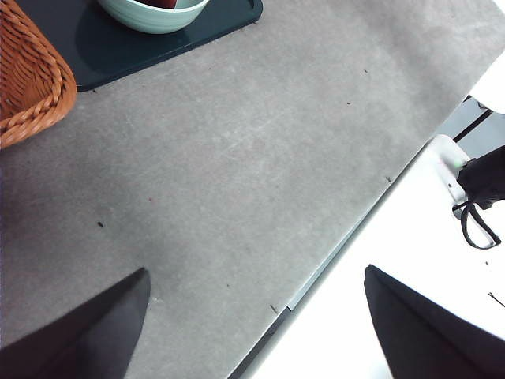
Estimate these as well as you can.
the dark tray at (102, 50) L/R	left
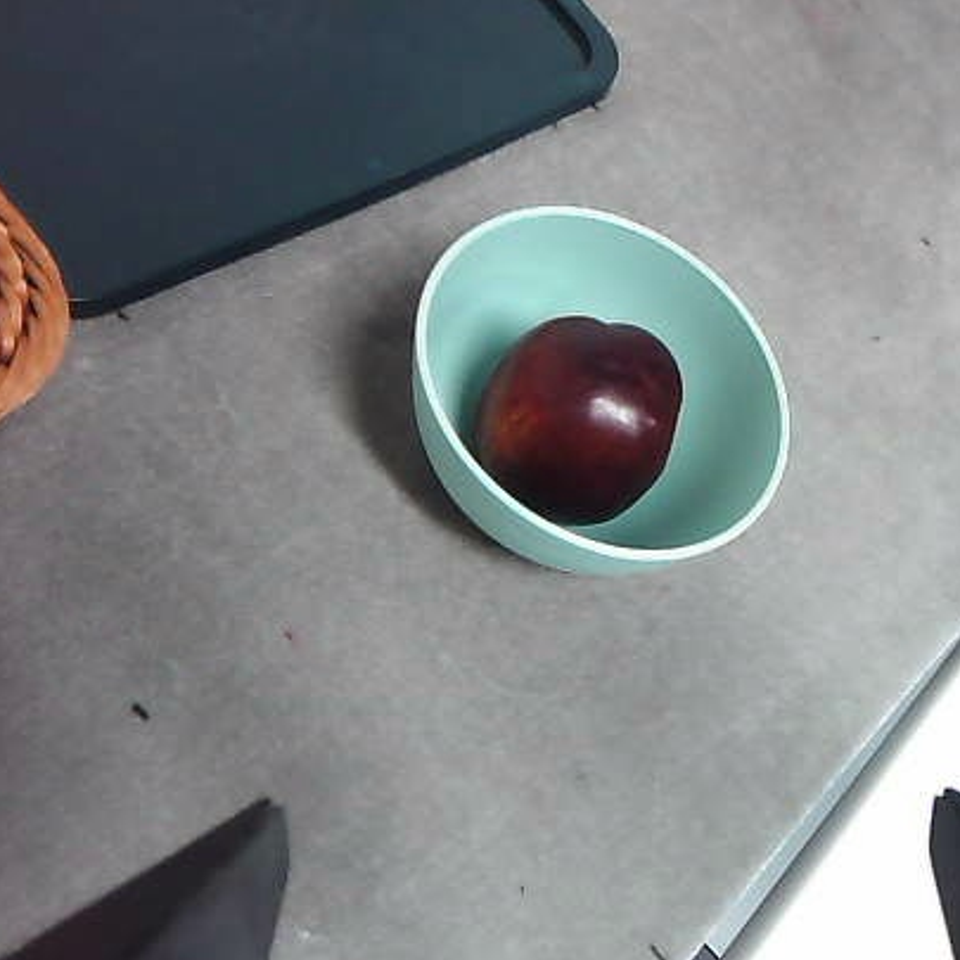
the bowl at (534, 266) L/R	left
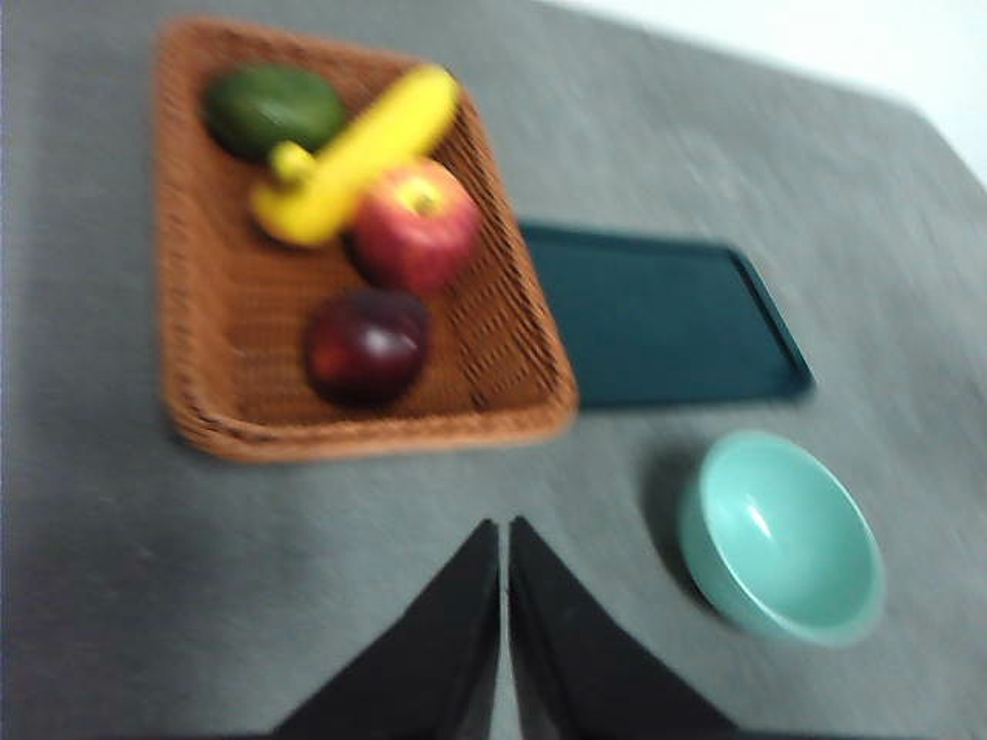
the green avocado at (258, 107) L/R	left
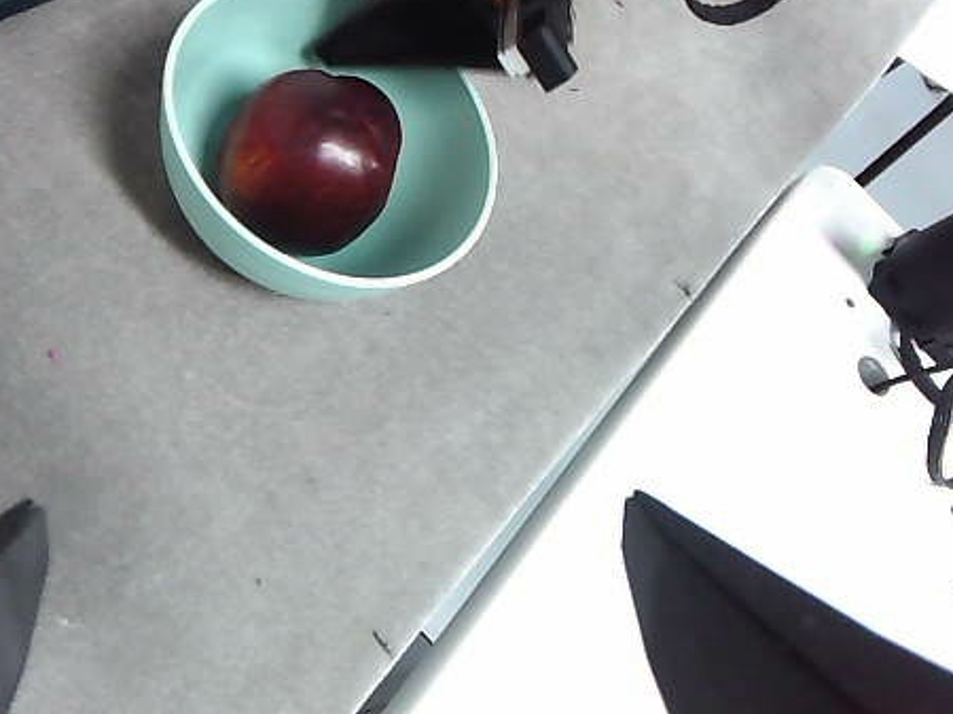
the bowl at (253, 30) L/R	left
